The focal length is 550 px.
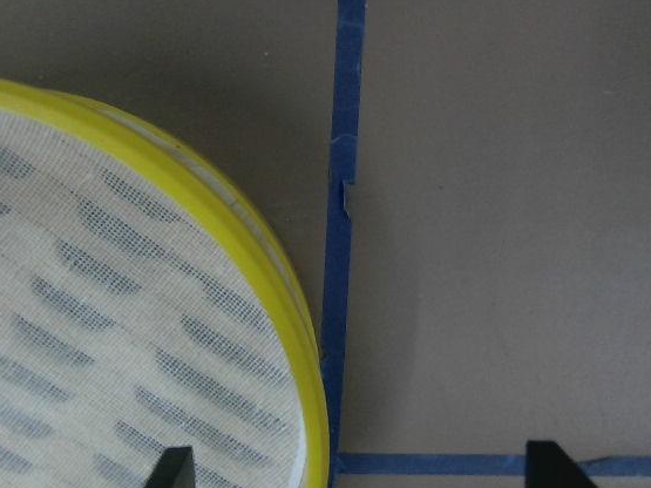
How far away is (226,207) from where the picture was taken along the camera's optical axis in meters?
0.152

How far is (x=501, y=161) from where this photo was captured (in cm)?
21.5

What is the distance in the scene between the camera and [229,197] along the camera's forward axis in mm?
162

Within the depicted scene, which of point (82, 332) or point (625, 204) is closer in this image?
point (82, 332)

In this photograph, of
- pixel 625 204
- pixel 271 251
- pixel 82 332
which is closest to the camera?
pixel 271 251

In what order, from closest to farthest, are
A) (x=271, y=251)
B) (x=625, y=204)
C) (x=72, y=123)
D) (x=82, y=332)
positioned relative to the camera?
(x=72, y=123), (x=271, y=251), (x=82, y=332), (x=625, y=204)

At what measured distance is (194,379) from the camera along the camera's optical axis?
194mm

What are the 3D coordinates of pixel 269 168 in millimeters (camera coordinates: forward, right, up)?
(208, -21, 29)

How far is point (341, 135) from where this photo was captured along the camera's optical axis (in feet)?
0.684

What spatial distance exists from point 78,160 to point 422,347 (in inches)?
5.82

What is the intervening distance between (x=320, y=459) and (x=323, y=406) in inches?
0.64

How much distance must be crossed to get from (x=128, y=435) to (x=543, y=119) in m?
0.197

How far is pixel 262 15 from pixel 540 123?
11.3 cm

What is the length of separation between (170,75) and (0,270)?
90 millimetres

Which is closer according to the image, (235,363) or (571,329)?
(235,363)

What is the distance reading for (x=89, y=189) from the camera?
179mm

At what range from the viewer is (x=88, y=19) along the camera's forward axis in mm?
195

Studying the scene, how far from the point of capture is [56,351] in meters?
0.189

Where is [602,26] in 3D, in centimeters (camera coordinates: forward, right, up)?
(20.9, 10.4, 8.2)

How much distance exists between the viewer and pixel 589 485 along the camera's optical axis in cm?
11.9

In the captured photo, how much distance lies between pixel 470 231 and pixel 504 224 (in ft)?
0.046

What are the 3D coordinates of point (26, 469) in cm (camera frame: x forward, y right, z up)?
(19.6, -11.0, -8.3)

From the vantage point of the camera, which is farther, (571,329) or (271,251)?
(571,329)
